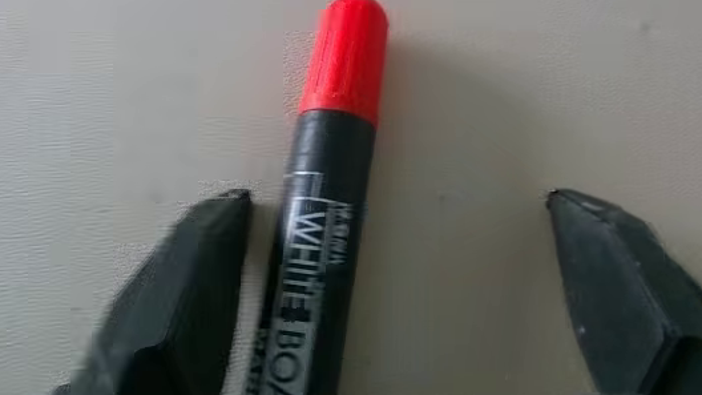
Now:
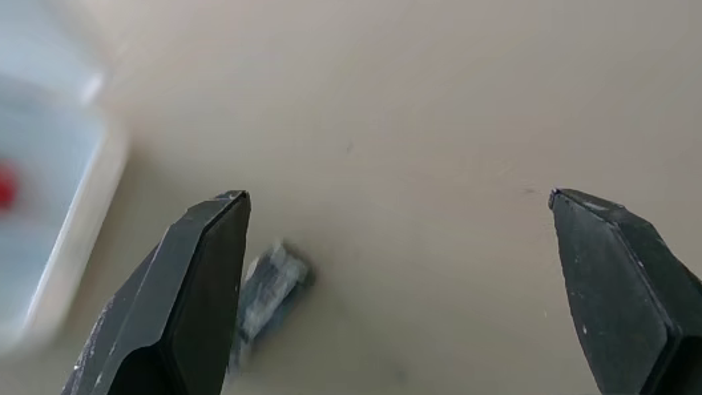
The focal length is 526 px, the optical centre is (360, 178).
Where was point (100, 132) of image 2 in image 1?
out of view
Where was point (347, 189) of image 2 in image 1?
hidden
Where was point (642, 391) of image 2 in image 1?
on the gripper
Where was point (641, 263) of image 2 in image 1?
on the gripper
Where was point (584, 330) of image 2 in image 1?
on the gripper
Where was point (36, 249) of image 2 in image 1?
out of view
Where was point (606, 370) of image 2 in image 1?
on the gripper
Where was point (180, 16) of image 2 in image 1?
out of view
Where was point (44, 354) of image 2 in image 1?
out of view
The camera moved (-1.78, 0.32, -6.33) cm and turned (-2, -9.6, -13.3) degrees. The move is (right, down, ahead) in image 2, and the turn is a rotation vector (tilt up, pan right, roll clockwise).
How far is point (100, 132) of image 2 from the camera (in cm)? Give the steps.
Match in image 1: out of view, so can't triangulate
Depth: about 19.3 cm
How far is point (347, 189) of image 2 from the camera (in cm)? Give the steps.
Match in image 1: hidden, so can't triangulate
Depth: about 18.0 cm
